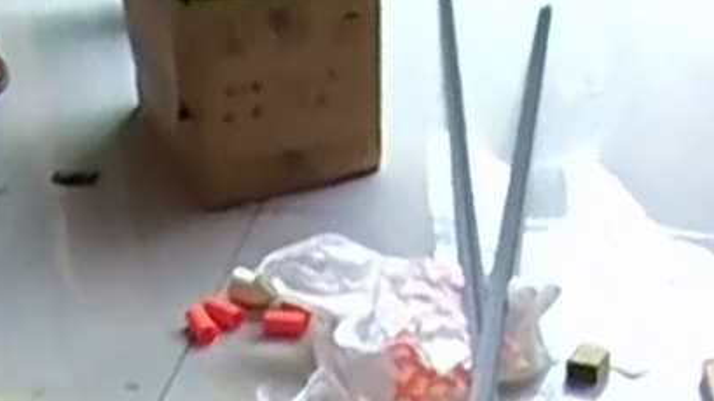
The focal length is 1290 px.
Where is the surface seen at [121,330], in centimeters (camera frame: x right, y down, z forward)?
(-20.6, 11.4, 114.6)

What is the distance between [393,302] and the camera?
1.106m

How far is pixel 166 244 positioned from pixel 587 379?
46.8cm

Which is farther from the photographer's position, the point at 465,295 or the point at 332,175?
the point at 332,175

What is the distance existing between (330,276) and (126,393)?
203 mm

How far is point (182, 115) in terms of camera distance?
4.244 ft

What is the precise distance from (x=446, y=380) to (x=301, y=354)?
0.145m

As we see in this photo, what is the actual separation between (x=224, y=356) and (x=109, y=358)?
0.315 ft

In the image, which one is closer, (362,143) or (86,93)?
(362,143)

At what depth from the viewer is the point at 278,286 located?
1.103 metres

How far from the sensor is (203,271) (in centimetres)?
123.4

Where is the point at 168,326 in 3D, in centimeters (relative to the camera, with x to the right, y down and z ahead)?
(-16.4, 11.1, 114.3)

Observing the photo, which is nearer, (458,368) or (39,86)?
(458,368)

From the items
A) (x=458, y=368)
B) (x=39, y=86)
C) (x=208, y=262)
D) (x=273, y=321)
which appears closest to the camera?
(x=458, y=368)

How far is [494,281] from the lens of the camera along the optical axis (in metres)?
1.117

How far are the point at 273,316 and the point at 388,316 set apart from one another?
11.7 centimetres

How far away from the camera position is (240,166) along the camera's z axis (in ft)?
4.311

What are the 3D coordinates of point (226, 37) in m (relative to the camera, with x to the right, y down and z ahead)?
(-0.123, -0.154, 1.229)

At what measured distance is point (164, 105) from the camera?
1326 mm

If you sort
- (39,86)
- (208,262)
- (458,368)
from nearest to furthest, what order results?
1. (458,368)
2. (208,262)
3. (39,86)

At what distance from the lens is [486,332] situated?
105.8 cm

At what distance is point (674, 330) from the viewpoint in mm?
1714

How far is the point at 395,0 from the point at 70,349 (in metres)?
0.813
